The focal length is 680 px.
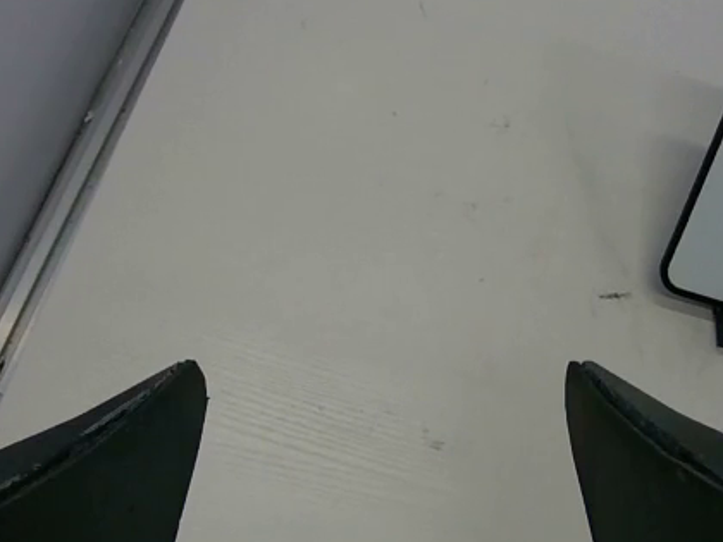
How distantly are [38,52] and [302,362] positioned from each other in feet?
0.917

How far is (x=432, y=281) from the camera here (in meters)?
0.508

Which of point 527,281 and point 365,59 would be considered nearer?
point 527,281

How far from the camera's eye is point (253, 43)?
570 millimetres

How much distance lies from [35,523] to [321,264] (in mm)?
422

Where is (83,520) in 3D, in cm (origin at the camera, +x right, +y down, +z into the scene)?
(-3.9, 3.5, 9.5)

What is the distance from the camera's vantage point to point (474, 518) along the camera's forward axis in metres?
0.446

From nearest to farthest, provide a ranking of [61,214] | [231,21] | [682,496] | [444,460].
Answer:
[682,496]
[444,460]
[61,214]
[231,21]

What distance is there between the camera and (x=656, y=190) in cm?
56.1

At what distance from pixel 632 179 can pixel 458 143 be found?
0.152 m

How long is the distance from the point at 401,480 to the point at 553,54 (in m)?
0.395

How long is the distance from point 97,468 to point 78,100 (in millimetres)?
500

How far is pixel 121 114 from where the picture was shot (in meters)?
0.538

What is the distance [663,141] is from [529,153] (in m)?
0.128

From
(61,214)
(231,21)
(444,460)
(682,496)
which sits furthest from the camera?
(231,21)

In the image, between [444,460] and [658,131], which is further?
[658,131]

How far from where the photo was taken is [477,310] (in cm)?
50.3

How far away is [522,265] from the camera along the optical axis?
521 millimetres

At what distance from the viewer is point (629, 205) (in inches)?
21.71

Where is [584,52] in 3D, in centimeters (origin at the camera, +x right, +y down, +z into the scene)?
(20.2, -19.8, 60.6)

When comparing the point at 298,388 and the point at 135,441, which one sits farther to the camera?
the point at 298,388

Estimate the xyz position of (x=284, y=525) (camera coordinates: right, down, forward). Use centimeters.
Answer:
(-4.9, 16.4, 43.3)

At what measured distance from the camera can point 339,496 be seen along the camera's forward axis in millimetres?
444
